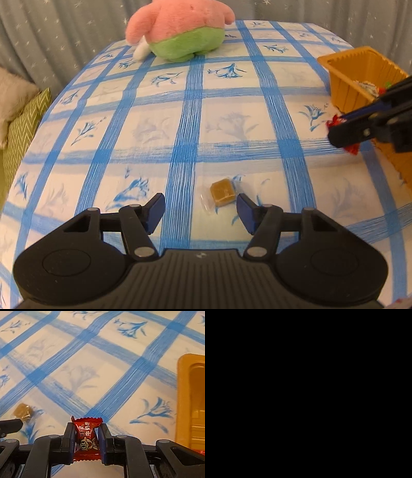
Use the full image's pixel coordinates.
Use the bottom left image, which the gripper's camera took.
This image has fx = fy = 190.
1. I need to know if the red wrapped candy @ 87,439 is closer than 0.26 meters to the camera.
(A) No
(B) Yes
B
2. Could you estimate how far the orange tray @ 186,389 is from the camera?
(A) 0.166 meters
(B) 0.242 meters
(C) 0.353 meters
A
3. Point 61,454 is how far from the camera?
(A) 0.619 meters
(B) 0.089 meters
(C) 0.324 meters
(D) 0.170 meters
B
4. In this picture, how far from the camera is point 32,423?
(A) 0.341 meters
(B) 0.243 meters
B
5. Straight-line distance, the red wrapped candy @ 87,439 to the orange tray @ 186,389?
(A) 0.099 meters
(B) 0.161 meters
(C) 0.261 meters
A
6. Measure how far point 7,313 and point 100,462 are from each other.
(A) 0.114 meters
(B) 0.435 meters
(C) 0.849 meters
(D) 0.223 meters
B
